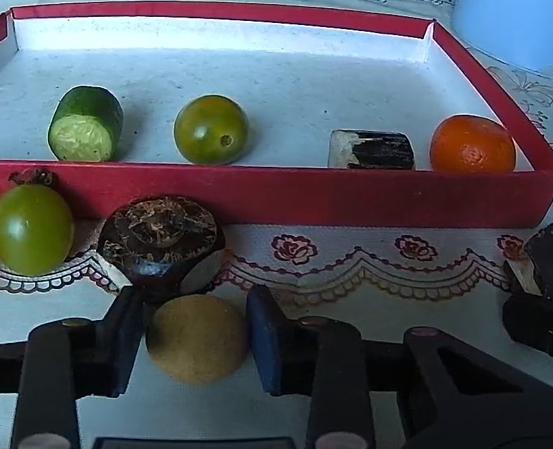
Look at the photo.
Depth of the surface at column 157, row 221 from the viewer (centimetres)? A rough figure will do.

around 17 centimeters

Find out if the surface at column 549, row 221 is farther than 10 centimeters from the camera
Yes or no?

yes

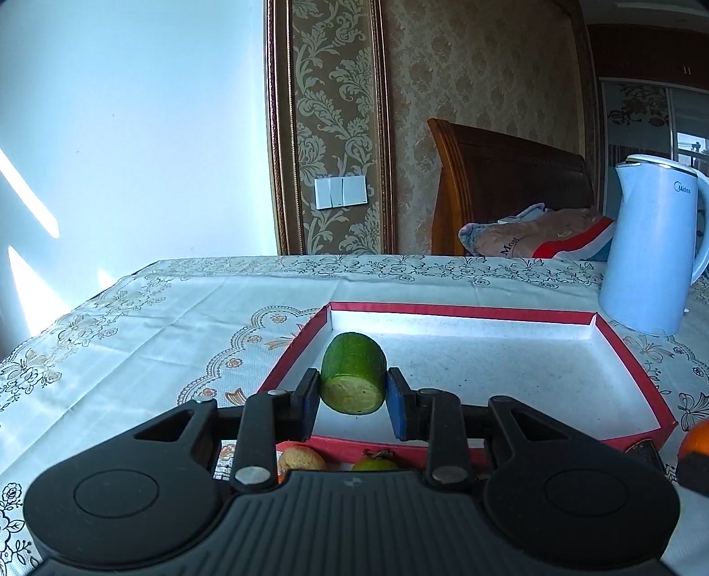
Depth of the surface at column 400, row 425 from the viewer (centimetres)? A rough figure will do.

around 10 centimeters

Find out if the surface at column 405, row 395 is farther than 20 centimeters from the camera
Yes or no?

no

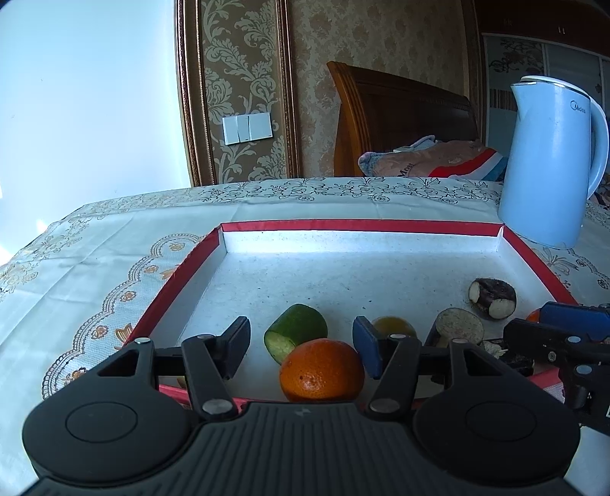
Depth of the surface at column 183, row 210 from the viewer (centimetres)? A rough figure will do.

around 44 centimeters

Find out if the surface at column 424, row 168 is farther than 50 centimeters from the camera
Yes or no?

yes

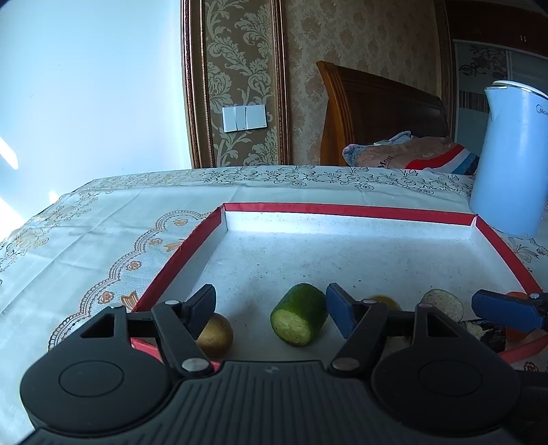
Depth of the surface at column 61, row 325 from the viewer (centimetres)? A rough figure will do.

around 16 centimeters

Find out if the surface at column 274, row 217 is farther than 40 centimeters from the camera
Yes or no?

no

